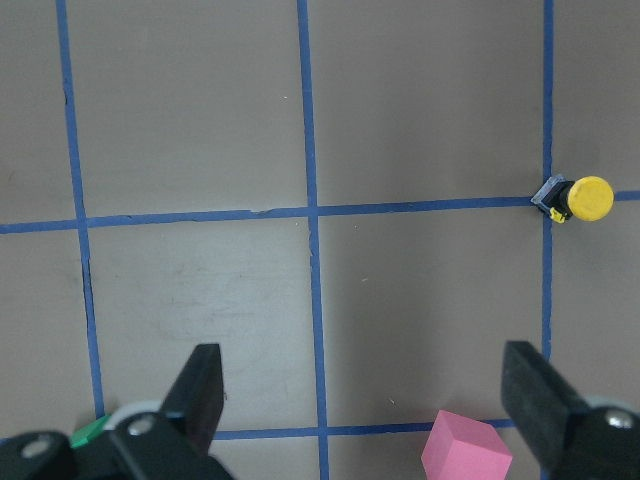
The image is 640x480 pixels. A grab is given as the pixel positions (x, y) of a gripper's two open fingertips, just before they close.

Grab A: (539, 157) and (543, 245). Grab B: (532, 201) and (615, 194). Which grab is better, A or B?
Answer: B

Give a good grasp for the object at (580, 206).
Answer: [[571, 229], [576, 165]]

